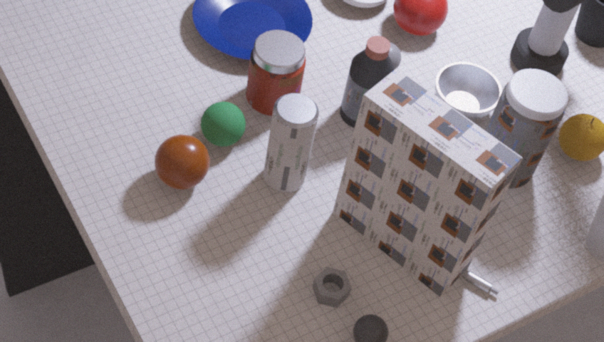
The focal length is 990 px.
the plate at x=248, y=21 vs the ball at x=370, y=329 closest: the ball
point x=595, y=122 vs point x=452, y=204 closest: point x=452, y=204
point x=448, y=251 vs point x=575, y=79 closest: point x=448, y=251
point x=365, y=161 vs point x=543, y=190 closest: point x=365, y=161
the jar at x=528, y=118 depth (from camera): 4 feet
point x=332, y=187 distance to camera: 4 feet
